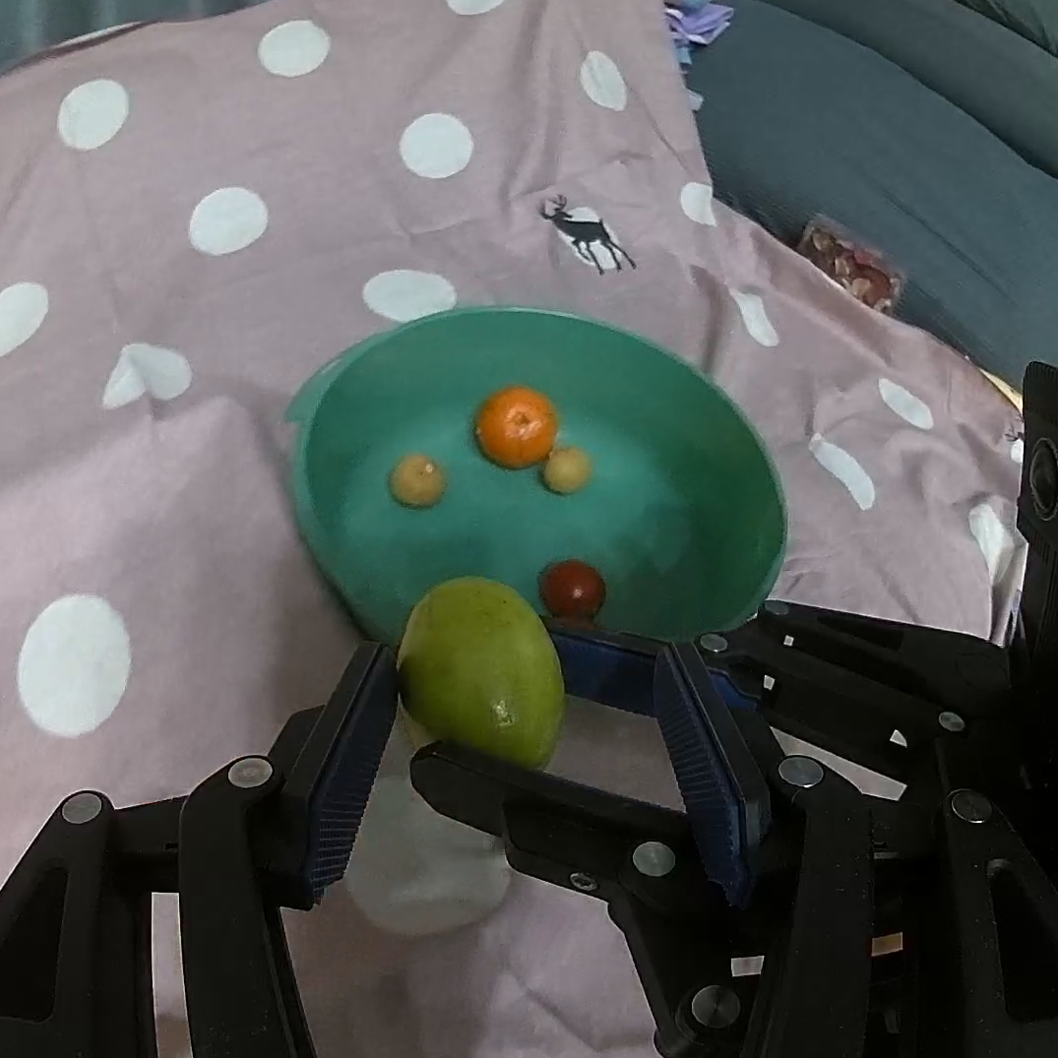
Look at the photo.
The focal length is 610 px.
Of the small red tomato seen at (x=572, y=588) and the orange seen at (x=517, y=423), the camera is closer to the small red tomato.
The breadth of the orange seen at (x=517, y=423) is about 0.043 m.
Along the camera's viewing axis, the pink white-dotted cloth seen at (x=69, y=307) is 0.349 m out.
